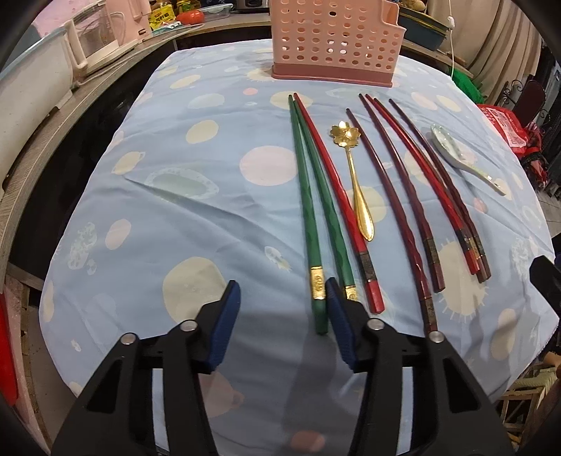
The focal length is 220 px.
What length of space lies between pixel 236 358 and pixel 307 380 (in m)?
0.043

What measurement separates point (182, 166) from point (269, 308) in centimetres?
13.9

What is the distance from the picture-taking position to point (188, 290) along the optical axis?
124 millimetres

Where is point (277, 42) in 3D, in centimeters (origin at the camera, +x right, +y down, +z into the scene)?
(-0.5, -24.0, 20.3)

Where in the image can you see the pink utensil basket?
(333, 39)

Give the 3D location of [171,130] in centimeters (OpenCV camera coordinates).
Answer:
(-12.1, -10.8, 20.0)

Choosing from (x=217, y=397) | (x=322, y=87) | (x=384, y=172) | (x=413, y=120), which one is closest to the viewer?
(x=217, y=397)

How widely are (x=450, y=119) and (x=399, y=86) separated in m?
0.096

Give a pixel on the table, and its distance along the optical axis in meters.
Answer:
[158, 218], 0.148 meters

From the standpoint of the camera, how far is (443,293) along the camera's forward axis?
0.117 metres

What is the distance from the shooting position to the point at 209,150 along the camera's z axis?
180mm

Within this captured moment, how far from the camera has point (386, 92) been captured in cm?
23.7

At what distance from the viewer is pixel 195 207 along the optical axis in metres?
0.152

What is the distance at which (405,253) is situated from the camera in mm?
133

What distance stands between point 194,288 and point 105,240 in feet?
0.332

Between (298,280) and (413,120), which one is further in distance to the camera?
(413,120)

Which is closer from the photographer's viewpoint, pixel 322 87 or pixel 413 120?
pixel 413 120

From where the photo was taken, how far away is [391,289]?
0.400 ft

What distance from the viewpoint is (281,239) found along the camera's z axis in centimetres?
13.9
